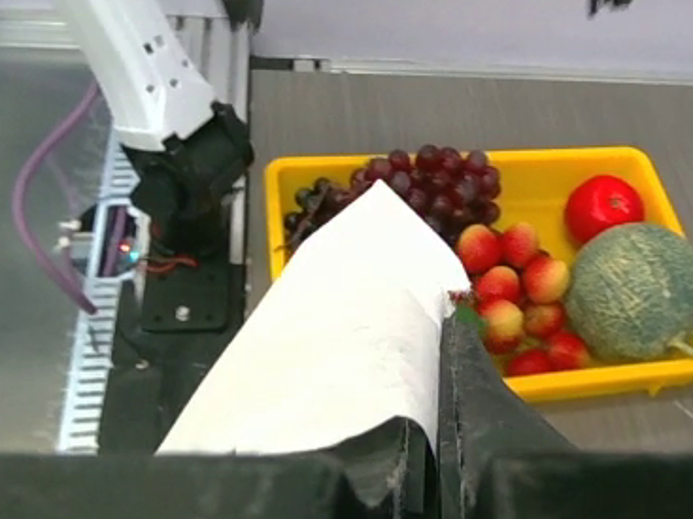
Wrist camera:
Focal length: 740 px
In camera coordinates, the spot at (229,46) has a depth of 33 in.
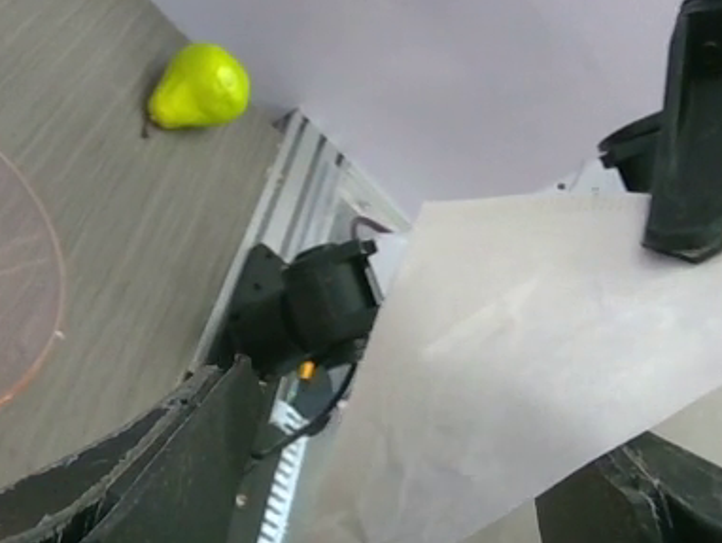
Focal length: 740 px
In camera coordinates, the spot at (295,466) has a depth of 24 in.
